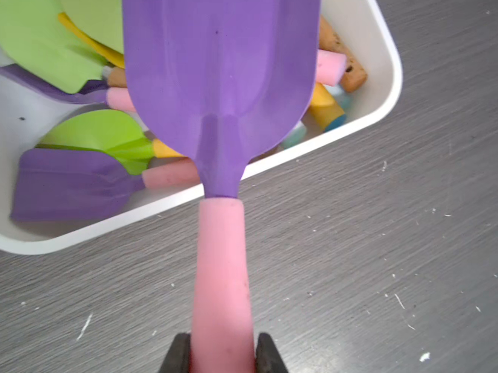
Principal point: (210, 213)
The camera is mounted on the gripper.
With the camera at the origin and axes x forward, y right, z down, what are the coordinates of the purple blade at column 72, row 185 in inches? -> (8.5, -4.9, -0.7)
Tell me the coordinates of the purple shovel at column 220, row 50 in the camera's frame of reference, where the axes are x forward, y right, z down, in inches. -> (4.1, 0.0, -2.4)
